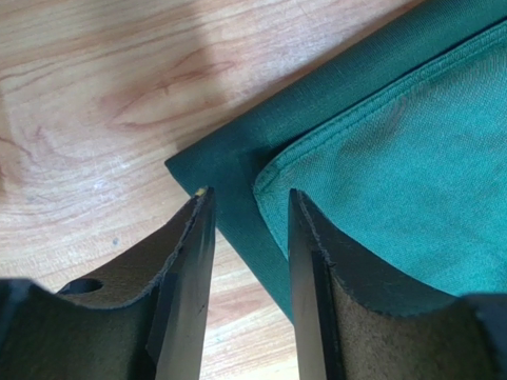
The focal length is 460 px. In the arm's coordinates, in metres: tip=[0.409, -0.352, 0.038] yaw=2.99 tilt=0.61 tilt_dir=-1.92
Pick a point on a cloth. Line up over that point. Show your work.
Cloth: pixel (492, 123)
Where the gripper would land: (243, 174)
Error right in the picture ≈ 0.099 m
Error up in the picture ≈ 0.018 m
Picture right, in the arm's axes = (cos(yaw), sin(yaw)) = (cos(2.99), sin(2.99)) = (-0.989, 0.151)
Picture up, in the arm's axes = (-sin(yaw), cos(yaw)) = (-0.151, -0.989)
Move = error right × picture right + error up × picture up = 0.099 × (-0.989, 0.151) + 0.018 × (-0.151, -0.989) = (-0.101, -0.003) m
Target = tip + move = (0.409, -0.352) + (-0.101, -0.003) = (0.308, -0.355) m
Distance to move = √((-0.101)² + (-0.003)²) = 0.101 m
Lined up before moving (within 0.02 m)? 0.101 ≥ 0.02, so no
